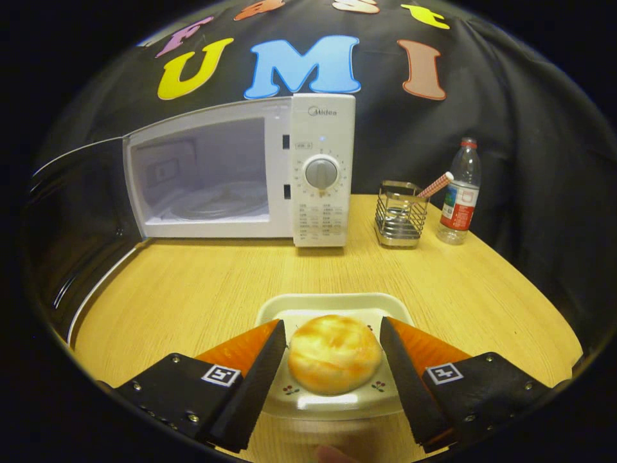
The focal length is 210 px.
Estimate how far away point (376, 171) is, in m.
0.560
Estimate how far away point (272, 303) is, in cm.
20.1
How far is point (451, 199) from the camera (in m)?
0.318
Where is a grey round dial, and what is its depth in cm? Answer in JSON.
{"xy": [321, 173], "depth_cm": 24.1}
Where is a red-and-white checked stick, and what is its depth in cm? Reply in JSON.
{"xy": [435, 185], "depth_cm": 26.6}
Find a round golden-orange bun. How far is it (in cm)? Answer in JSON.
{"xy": [334, 353], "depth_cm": 11.6}
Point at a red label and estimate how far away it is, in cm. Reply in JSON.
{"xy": [461, 193], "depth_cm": 30.1}
